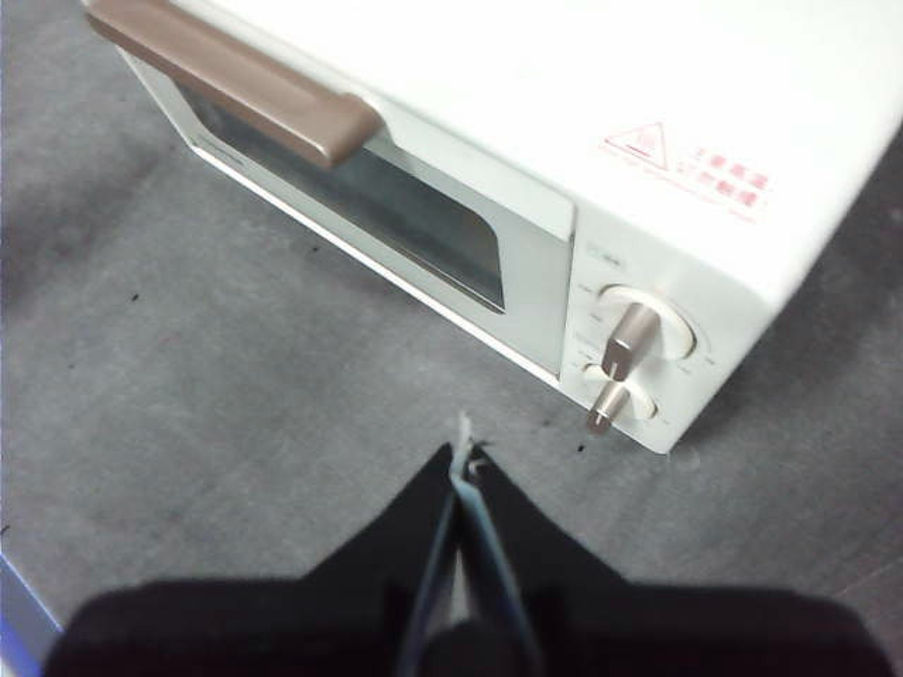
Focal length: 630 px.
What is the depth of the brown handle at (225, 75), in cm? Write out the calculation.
True size ≈ 2.3 cm
Edge pixels: (212, 99), (243, 44)
Size in pixels = √((243 − 212)² + (99 − 44)²) = 63 px
Distance = focal length × true size / size in pixels = 630 × 2.3 / 63 = 23.0 cm
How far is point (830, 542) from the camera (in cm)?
32.7
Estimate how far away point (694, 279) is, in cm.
18.3
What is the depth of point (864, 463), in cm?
34.1
